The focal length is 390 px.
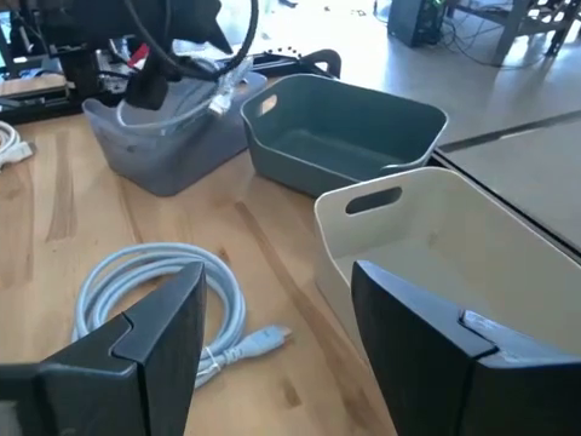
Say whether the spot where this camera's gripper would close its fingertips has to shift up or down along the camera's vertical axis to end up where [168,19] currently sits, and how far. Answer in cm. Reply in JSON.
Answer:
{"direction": "up", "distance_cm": 19.8}

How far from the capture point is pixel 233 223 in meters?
0.410

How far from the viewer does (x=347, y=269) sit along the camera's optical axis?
363 millimetres

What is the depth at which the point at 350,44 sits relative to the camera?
3.491m

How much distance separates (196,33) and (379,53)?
3304mm

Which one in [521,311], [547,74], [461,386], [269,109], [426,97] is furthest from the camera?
[547,74]

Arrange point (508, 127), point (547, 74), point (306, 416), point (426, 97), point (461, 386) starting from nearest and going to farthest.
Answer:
point (461, 386), point (306, 416), point (508, 127), point (426, 97), point (547, 74)

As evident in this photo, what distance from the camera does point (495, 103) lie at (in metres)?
2.716

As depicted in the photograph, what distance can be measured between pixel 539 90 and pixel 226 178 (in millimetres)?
3127

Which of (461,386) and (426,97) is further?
(426,97)

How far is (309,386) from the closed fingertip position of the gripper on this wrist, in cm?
20.3

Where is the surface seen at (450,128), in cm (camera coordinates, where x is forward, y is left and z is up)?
(244.7, -94.9, 53.3)

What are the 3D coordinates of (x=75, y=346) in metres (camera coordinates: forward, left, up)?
(0.060, 0.034, -0.021)

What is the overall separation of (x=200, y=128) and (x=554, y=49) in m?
3.863

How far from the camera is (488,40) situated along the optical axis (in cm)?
337.8

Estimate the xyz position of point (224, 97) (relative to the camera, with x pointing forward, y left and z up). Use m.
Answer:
(0.404, 0.070, 0.125)

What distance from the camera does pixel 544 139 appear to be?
238.6cm

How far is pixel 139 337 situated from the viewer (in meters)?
0.063

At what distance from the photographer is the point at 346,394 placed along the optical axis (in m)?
0.282

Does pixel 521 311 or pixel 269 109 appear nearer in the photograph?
pixel 521 311

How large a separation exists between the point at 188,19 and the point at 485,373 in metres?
0.374

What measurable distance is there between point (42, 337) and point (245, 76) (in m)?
0.332

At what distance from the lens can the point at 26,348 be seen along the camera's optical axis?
0.288 m

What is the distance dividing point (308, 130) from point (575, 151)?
7.692 feet

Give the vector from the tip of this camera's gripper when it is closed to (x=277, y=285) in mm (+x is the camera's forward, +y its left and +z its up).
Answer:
(242, 12, -42)

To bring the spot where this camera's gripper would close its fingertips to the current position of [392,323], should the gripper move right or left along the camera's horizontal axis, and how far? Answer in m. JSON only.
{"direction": "right", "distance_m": 0.023}

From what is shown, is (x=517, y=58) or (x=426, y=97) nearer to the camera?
(x=426, y=97)
